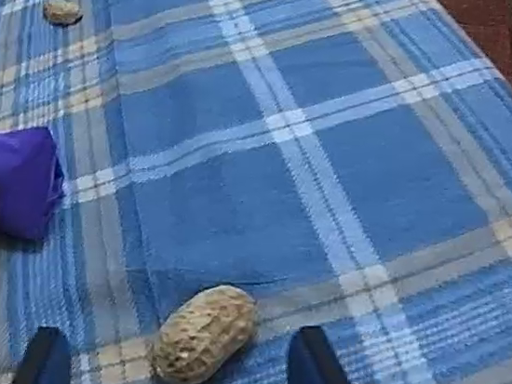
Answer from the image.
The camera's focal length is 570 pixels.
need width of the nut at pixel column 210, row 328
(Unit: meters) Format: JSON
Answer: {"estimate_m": 0.017}
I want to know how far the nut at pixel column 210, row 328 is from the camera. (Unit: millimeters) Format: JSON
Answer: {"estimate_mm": 132}
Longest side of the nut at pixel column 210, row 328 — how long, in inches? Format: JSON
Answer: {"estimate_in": 1.2}
